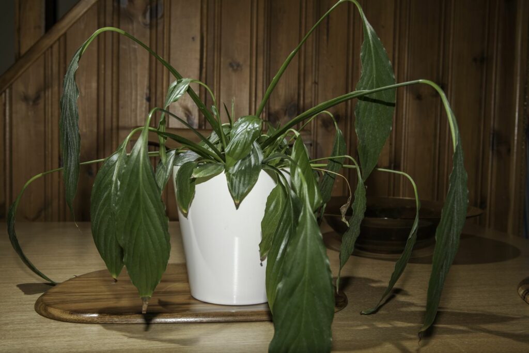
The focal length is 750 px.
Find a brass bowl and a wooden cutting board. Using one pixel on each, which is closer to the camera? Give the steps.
Brass bowl: at (391, 223), depth ≈ 107.3 cm
Wooden cutting board: at (128, 304), depth ≈ 84.0 cm
Depths: 84.0 < 107.3
Closer to the camera: wooden cutting board
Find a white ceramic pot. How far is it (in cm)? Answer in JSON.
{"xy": [224, 242], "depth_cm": 82.5}
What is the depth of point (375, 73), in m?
0.78
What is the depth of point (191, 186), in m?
0.82
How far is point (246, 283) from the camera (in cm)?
83.8
